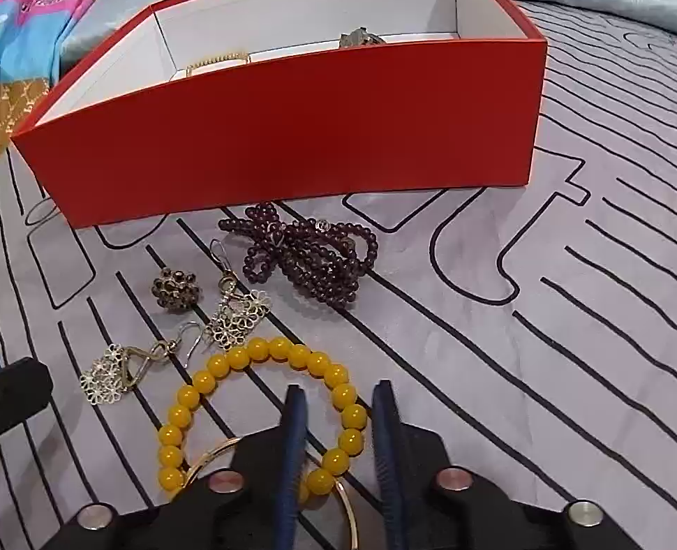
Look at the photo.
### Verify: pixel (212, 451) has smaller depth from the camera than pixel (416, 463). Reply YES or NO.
NO

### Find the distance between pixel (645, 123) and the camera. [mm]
Approximately 185 mm.

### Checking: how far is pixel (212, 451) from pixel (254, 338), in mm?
Close to 42 mm.

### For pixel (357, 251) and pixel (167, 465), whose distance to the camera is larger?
Pixel (357, 251), by depth.

